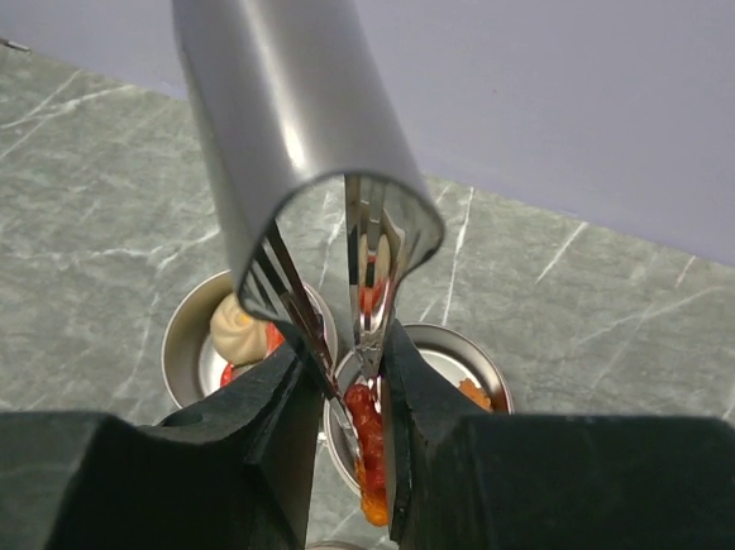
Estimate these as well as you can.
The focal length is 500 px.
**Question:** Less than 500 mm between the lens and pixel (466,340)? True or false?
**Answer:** true

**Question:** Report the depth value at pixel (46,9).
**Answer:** Looks like 45.9 cm.

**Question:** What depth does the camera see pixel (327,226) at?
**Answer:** Roughly 40.8 cm from the viewpoint.

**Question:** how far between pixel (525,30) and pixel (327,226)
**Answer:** About 20.6 cm, straight-line.

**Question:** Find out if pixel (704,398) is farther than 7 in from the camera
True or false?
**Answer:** true

